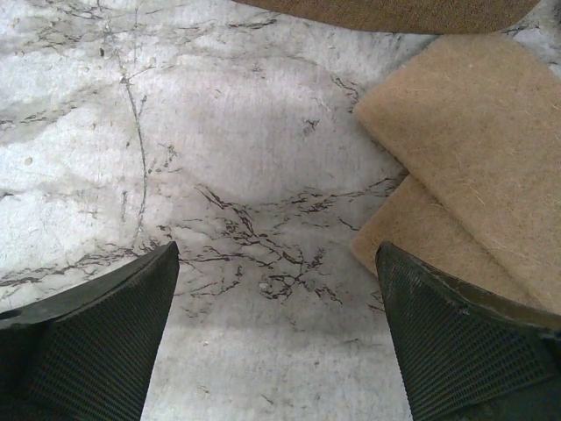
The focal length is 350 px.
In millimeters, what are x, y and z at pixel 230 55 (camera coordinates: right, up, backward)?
(-32, 97, -212)

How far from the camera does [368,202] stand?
0.618ft

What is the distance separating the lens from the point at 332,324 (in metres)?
0.173

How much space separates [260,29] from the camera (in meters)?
0.217

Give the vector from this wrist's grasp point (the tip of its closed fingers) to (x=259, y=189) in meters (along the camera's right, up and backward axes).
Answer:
(-0.007, 0.030, -0.042)

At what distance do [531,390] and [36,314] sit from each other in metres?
0.100

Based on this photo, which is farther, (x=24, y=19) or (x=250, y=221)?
(x=24, y=19)

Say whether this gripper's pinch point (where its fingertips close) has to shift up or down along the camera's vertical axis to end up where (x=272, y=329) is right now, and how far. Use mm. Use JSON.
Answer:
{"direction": "down", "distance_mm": 41}

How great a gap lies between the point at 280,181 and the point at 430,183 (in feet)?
0.257

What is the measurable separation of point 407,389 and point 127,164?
17.6 centimetres

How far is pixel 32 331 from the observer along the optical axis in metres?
0.063

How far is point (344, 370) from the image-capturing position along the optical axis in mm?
168

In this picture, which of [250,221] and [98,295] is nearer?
[98,295]

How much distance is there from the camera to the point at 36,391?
2.55 inches

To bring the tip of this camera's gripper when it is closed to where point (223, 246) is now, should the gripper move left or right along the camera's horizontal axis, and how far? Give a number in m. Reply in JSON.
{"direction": "left", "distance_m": 0.026}

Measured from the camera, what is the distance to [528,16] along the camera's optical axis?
8.52 inches

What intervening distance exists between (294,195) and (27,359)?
143 mm

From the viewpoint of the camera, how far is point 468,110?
0.184 metres

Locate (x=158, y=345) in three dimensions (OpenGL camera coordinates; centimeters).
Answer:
(-4.6, -4.9, -12.6)

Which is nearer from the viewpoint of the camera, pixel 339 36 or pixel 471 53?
pixel 471 53

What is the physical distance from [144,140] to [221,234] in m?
0.073

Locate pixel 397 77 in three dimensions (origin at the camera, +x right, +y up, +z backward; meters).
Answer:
(0.064, 0.075, -0.191)

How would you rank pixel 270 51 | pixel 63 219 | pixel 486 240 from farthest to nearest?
pixel 270 51, pixel 63 219, pixel 486 240

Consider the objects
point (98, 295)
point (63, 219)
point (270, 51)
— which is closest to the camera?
point (98, 295)

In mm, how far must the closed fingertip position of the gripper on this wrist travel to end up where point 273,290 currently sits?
36

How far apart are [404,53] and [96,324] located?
21.6 centimetres

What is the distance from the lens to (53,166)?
19.5cm
